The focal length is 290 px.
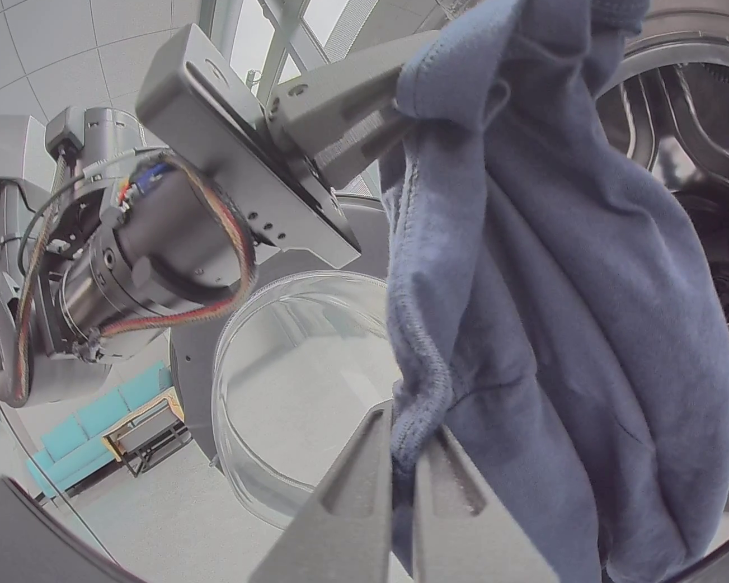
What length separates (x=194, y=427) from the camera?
1.161ft

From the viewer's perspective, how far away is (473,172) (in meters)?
0.078

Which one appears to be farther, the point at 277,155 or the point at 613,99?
the point at 613,99

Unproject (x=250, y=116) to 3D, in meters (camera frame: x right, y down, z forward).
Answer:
(-0.034, -0.049, 0.072)

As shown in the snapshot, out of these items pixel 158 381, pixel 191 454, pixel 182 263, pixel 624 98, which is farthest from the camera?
pixel 158 381

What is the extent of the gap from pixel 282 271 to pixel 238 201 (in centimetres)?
23.7

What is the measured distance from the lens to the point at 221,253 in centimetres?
9.2

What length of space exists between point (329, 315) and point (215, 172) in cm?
23.5

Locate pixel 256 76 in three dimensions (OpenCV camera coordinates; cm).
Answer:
(-86.4, -158.6, 179.1)

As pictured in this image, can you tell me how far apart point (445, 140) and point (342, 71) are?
40 millimetres

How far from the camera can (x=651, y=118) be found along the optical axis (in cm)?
25.5

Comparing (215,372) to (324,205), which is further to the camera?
(215,372)

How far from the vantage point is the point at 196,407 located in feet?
1.135

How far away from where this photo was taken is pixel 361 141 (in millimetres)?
86

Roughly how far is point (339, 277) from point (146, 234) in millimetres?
224

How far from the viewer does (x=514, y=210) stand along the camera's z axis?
101 millimetres

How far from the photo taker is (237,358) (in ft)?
1.015

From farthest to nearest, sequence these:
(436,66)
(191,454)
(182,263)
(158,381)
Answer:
(158,381) > (191,454) > (182,263) > (436,66)

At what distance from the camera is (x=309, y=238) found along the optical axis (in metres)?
0.105

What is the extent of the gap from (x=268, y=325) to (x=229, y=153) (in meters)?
0.259

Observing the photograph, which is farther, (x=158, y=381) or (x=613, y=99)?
(x=158, y=381)

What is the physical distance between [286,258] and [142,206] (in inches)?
8.87

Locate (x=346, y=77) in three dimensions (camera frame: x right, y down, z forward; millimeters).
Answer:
(-7, -65, 75)
